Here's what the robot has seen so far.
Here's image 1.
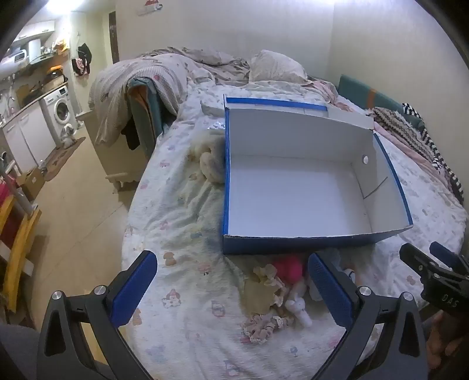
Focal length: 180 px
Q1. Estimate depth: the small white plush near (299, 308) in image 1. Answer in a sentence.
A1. The camera is 19.9 cm from the small white plush near (299, 308) in image 1.

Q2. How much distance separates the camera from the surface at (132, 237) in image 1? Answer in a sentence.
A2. Its depth is about 29.9 cm.

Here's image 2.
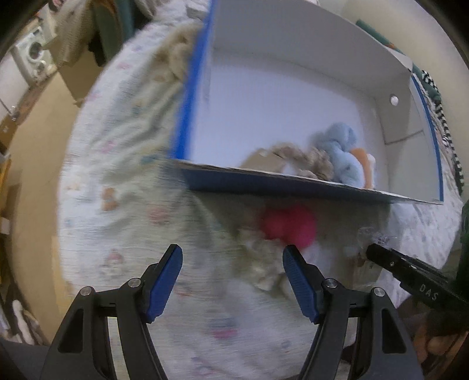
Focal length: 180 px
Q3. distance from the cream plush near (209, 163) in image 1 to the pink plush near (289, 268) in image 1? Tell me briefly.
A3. ~24.4 cm

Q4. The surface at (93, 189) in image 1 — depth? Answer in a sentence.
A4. The surface at (93, 189) in image 1 sits about 104.5 cm away.

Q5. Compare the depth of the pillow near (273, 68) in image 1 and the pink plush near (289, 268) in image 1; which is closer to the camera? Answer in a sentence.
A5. That would be the pink plush.

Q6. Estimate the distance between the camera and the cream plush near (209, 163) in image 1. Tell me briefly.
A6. About 35.9 cm from the camera.

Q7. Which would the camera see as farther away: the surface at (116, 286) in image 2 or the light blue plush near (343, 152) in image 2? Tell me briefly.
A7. The light blue plush near (343, 152) in image 2, I'd say.

